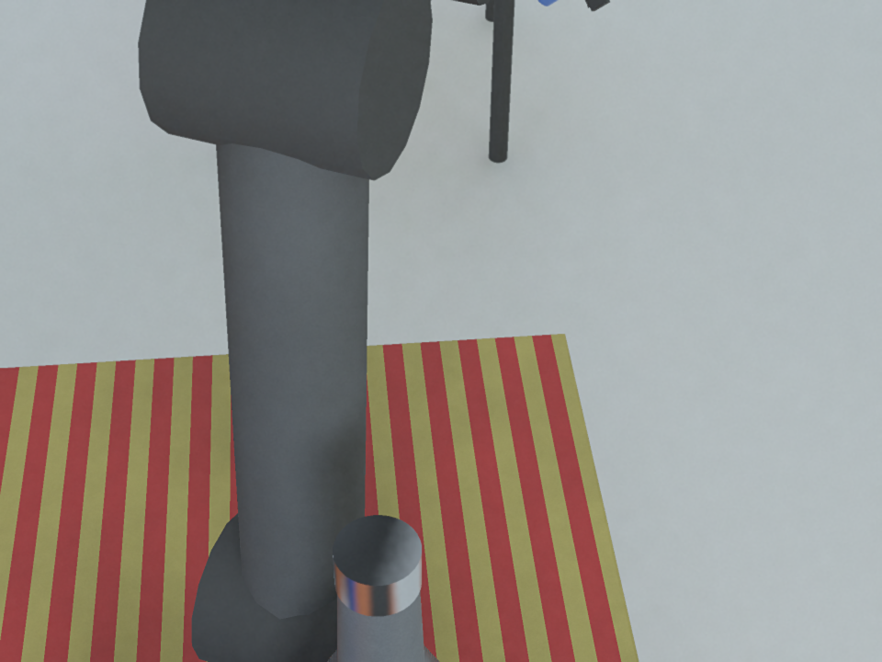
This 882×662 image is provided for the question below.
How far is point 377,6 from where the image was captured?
45.5cm

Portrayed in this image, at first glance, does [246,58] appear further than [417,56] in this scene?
No

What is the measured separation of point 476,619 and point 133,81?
165.6 centimetres

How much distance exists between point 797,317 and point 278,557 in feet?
4.745

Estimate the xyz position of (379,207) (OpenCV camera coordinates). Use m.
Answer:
(-0.086, -0.174, 2.105)

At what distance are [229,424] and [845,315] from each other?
120.1 cm

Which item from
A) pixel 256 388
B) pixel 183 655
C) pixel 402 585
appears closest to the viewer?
pixel 402 585

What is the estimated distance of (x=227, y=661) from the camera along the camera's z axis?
649mm

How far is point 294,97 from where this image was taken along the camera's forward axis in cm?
46.2

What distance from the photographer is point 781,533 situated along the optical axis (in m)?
1.688

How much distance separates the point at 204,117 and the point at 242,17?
37 millimetres

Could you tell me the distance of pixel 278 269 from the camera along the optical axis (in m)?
0.517

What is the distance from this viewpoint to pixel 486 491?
91.3 centimetres

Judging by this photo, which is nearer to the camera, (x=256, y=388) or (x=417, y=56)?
(x=417, y=56)

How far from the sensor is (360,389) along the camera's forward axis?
573 mm

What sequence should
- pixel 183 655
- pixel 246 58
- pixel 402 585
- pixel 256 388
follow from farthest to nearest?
pixel 183 655 > pixel 256 388 > pixel 402 585 > pixel 246 58

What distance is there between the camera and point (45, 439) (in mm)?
942

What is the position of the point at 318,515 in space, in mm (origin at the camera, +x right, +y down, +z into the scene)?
(-49, 73, 592)

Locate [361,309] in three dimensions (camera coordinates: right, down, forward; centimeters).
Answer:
(-2.9, -0.8, 54.9)

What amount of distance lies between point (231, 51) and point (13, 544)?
1.655 feet

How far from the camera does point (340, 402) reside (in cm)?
56.2

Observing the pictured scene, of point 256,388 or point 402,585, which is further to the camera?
point 256,388

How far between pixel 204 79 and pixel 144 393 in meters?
0.528
